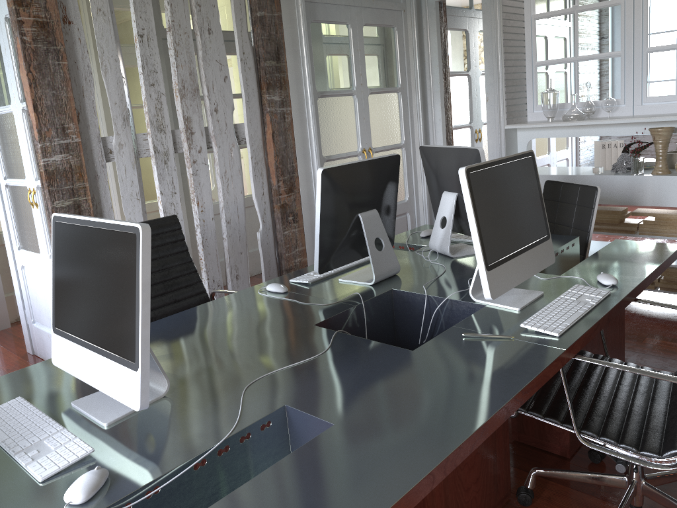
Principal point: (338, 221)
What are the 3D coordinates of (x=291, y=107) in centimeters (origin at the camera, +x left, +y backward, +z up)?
(28, -349, 68)

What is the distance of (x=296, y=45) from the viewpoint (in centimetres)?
349

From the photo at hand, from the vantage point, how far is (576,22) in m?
3.98

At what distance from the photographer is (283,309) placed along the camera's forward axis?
2.11 m

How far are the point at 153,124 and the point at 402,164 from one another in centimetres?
208

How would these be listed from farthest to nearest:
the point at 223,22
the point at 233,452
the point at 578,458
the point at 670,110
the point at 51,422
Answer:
the point at 223,22 → the point at 670,110 → the point at 578,458 → the point at 51,422 → the point at 233,452

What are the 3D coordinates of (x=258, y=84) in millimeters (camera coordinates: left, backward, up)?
(458, -3367, 787)

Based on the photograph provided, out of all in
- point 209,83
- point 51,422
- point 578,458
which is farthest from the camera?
point 209,83

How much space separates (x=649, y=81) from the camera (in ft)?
12.4

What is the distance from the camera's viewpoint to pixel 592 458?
2256mm

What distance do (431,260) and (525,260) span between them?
0.65 metres

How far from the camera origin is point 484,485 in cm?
195

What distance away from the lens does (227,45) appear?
4.99 m

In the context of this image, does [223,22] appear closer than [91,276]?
No

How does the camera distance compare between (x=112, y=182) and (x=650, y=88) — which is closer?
(x=650, y=88)

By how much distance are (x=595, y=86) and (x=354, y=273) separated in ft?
8.41

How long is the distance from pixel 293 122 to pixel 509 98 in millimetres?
1631

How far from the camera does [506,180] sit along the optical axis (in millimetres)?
1937

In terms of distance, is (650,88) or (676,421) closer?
(676,421)

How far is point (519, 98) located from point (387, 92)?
0.96 meters

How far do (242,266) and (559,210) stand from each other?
180 cm

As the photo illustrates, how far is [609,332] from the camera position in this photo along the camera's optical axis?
2.55 meters

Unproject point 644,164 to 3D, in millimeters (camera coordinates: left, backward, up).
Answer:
(-2008, -3843, 373)
